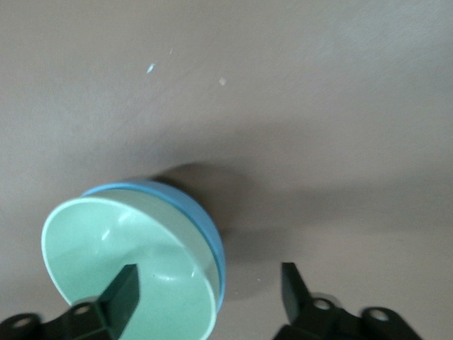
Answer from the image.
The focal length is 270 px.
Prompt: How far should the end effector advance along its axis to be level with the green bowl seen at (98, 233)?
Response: Around 6.9 centimeters forward.

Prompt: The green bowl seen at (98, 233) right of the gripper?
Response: no

